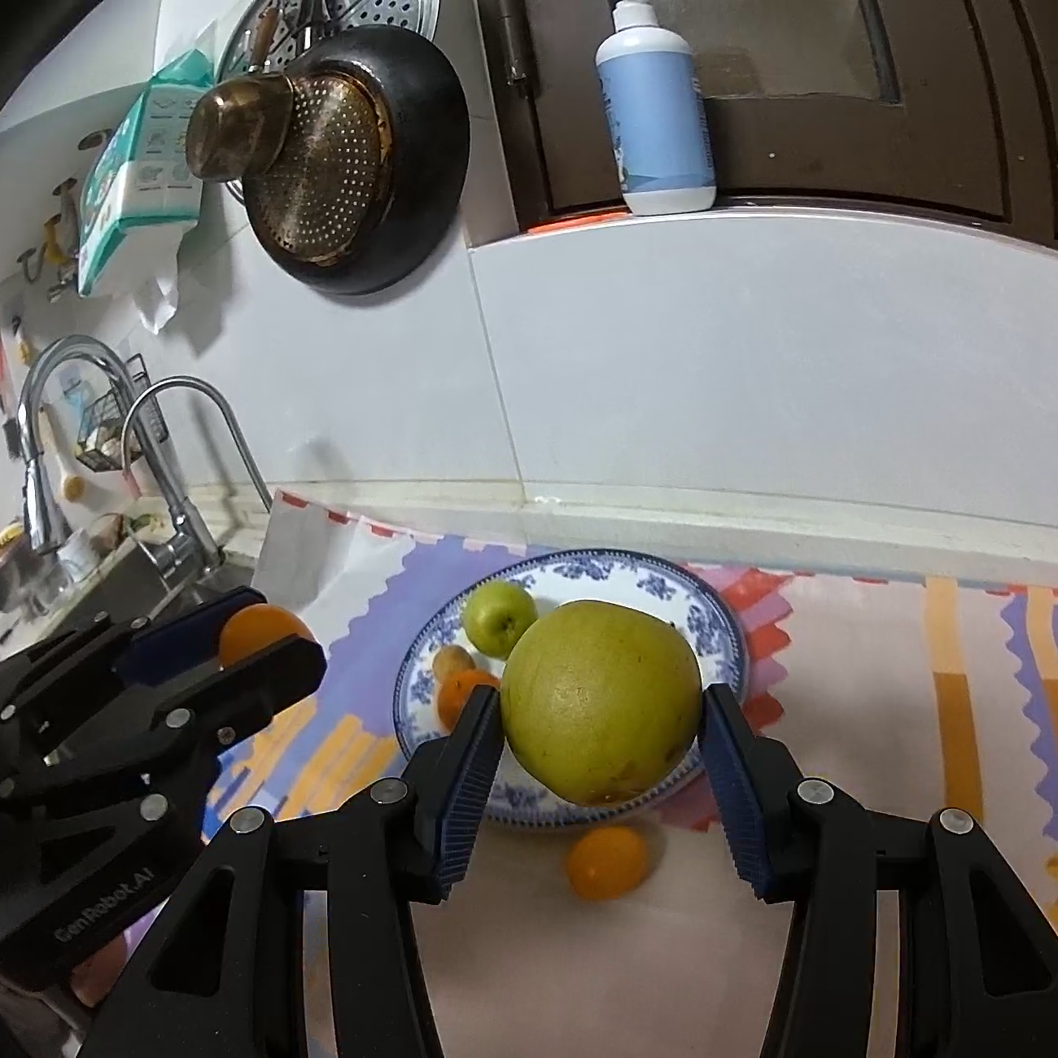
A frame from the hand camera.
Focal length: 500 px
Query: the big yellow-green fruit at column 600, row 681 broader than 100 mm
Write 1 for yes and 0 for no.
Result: 0
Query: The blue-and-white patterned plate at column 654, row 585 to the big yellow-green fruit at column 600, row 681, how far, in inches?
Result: 9.7 in
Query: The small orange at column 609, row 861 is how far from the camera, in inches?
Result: 7.2 in
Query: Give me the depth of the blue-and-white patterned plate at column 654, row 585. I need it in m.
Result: 0.347 m
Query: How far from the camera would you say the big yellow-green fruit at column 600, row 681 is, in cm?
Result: 10.3 cm
